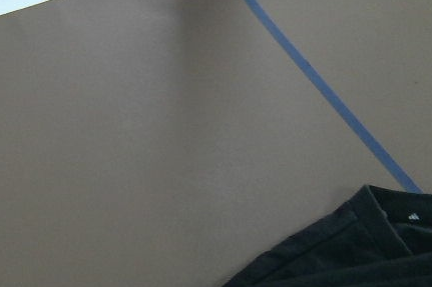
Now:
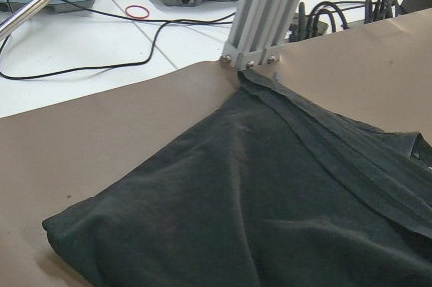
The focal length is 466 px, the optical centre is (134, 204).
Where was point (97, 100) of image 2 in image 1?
[16, 19]
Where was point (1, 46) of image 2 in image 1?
out of view
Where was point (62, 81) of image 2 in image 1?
out of view
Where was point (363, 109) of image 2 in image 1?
[351, 18]
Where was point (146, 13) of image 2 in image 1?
out of view
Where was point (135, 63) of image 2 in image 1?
out of view
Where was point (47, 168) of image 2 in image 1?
out of view
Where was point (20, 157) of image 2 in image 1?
out of view
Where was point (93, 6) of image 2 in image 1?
out of view
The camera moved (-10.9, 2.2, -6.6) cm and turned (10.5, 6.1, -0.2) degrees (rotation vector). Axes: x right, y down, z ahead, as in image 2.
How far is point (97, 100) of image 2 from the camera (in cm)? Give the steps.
Match in image 1: (16, 19)
Lens distortion: small
Corrected for the turn = (16, 19) rotated by (-10.5, -6.1, 0.2) degrees = (-30, 107)
Parallax in x = -30 - 97 = -127 px
Pixels from centre = -30 - 134 = -164 px
Depth = (focal length * move right - pixels from centre * move ahead) / parallax = (466 * (-10.9) - (-164) * (-6.6)) / (-127) = (-5079.4 - 1082.4) / (-127) = -6161.8 / (-127) = 48.5 cm
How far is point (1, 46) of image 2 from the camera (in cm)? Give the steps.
Match in image 1: out of view, so can't triangulate
Depth by eye ~ 68.9 cm
